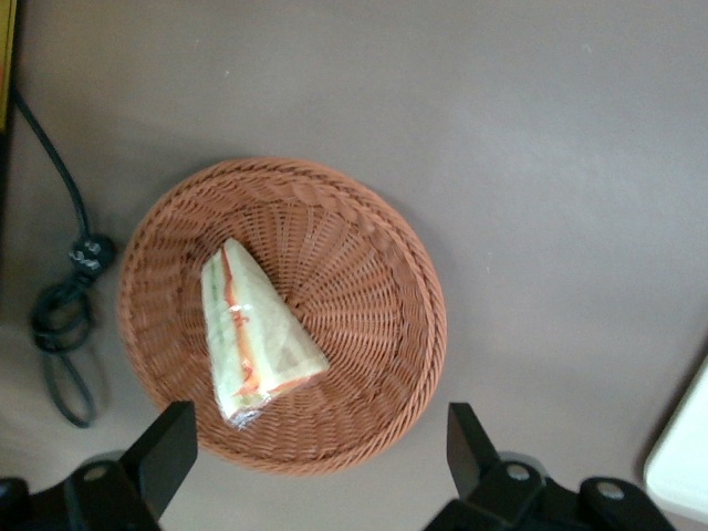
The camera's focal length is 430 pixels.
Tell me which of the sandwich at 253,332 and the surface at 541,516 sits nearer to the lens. the surface at 541,516
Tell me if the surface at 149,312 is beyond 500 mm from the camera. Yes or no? no
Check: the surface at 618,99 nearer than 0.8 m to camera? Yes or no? yes
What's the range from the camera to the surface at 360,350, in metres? 0.419 m
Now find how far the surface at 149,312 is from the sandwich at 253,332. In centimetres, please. 13.7 cm
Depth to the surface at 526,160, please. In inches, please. 14.6 in
